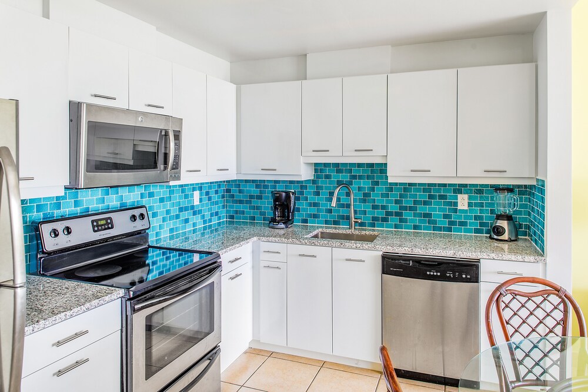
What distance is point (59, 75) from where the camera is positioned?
1.93 m

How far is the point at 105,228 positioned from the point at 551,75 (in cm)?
287

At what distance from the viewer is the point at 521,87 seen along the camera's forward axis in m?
2.74

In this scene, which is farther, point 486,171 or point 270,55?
point 270,55

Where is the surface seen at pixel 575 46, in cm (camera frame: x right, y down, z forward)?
(190, -101, 276)

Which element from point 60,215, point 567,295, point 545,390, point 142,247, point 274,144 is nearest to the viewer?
point 545,390

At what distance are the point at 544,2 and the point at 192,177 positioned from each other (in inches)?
96.6

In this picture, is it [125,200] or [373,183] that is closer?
[125,200]

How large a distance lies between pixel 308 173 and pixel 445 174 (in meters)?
1.12

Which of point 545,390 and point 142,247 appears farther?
point 142,247

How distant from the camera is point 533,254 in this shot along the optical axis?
253cm

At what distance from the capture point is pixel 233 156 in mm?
3461

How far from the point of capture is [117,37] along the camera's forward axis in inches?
97.7

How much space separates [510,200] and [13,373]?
3075 mm

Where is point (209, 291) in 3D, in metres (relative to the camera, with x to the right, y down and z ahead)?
(-0.52, 0.58, 2.48)

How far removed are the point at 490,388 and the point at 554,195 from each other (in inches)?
59.3

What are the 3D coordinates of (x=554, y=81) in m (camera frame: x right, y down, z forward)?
(1.58, -0.70, 2.48)

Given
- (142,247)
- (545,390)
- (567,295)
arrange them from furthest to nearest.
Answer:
(142,247) > (567,295) > (545,390)

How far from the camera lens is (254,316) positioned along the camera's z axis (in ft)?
10.5

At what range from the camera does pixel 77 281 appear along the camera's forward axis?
1.97m

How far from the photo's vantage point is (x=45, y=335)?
1521 millimetres

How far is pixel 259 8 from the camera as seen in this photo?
2453 mm

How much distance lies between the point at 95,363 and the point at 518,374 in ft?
5.62
